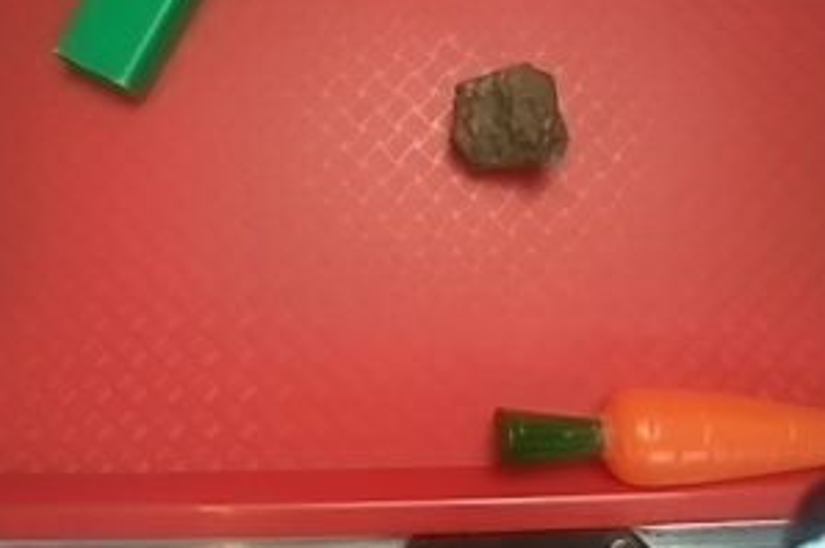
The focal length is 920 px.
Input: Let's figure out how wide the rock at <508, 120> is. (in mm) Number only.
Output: 35
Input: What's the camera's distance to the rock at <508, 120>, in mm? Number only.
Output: 286
